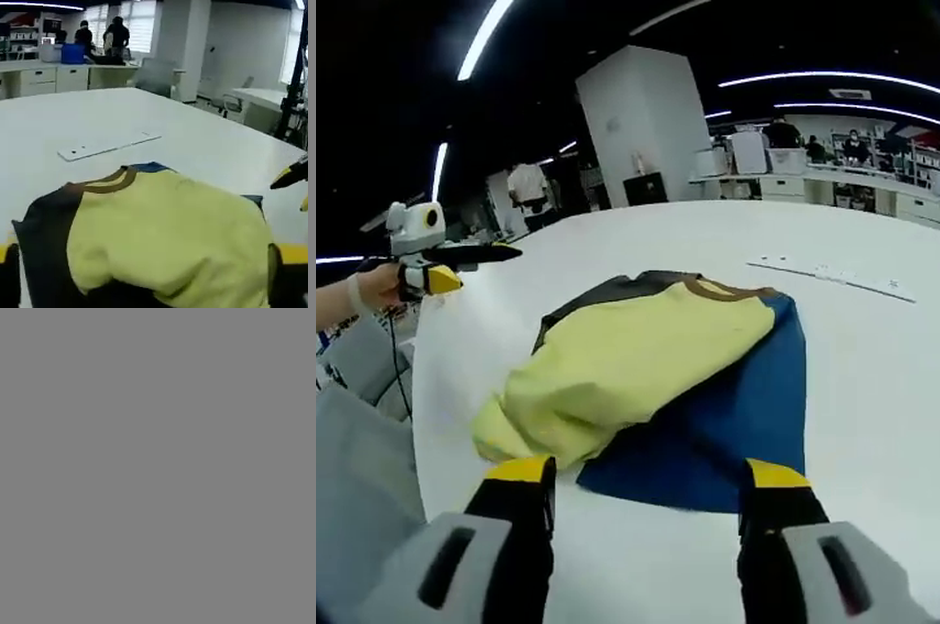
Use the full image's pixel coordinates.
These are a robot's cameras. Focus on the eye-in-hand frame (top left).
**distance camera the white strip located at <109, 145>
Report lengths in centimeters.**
53.8 centimeters

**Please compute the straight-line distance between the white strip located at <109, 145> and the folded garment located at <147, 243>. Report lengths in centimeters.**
31.7 centimeters

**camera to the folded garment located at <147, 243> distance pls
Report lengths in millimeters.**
264 millimeters

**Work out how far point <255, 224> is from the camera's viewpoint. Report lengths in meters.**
0.274 meters

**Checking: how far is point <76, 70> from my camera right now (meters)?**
2.295 meters

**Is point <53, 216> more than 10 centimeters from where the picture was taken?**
yes

